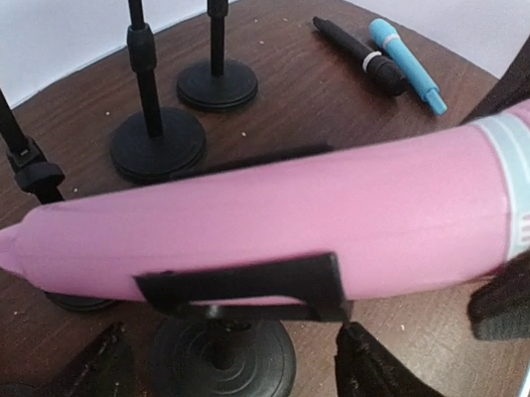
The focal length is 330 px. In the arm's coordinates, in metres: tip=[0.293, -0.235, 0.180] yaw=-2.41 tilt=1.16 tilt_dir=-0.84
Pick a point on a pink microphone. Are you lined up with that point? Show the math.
Pink microphone: pixel (425, 212)
Where the gripper would land if lowered straight down: (235, 342)
Gap right in the image ≈ 0.032 m
Gap up in the image ≈ 0.006 m
Image right, in the arm's axes = (cos(yaw), sin(yaw)) = (cos(-2.41), sin(-2.41)) = (-0.744, -0.668)
Image up, in the arm's axes = (-sin(yaw), cos(yaw)) = (0.668, -0.744)
Move = gap right * image right + gap up * image up = 0.032 * (-0.744, -0.668) + 0.006 * (0.668, -0.744) = (-0.020, -0.026) m
Goal = tip + move = (0.293, -0.235) + (-0.020, -0.026) = (0.273, -0.261) m
Distance to move = sqrt((-0.020)^2 + (-0.026)^2) = 0.033 m
Lined up (within 0.02 m)? 0.033 >= 0.02, so no
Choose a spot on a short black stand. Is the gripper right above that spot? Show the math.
Short black stand: pixel (158, 143)
Where the gripper would land if lowered straight down: (235, 342)
Gap right in the image ≈ -0.083 m
Gap up in the image ≈ 0.232 m
Image right, in the arm's axes = (cos(yaw), sin(yaw)) = (cos(-2.41), sin(-2.41)) = (-0.744, -0.668)
Image up, in the arm's axes = (-sin(yaw), cos(yaw)) = (0.668, -0.744)
Move = gap right * image right + gap up * image up = -0.083 * (-0.744, -0.668) + 0.232 * (0.668, -0.744) = (0.217, -0.117) m
Goal = tip + move = (0.293, -0.235) + (0.217, -0.117) = (0.510, -0.352) m
Distance to move = sqrt(0.217^2 + (-0.117)^2) = 0.247 m
Lined up (within 0.02 m)? 0.247 >= 0.02, so no
